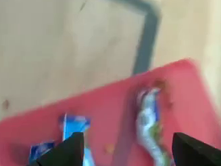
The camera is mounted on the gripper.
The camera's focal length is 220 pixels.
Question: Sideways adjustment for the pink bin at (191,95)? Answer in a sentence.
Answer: I'd say 11.9 cm to the right.

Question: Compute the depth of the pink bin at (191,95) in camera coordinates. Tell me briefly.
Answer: Estimated at 33.9 cm.

